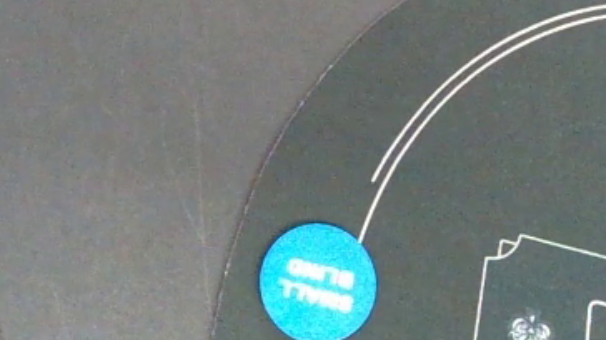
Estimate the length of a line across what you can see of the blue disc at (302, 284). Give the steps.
Real span ~ 4.8 cm
Edges: (260, 284), (375, 284)
Span in the image = 375 - 260 = 115 px
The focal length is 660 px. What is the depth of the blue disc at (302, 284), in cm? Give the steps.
Depth = focal length * real span / span in the image = 660 * 4.8 / 115 = 27.5 cm
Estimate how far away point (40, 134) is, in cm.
27.9
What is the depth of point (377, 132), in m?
0.299
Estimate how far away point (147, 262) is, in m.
0.267
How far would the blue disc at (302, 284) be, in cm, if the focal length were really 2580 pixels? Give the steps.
Depth = focal length * real span / span in the image = 2580 * 4.8 / 115 = 107.7 cm
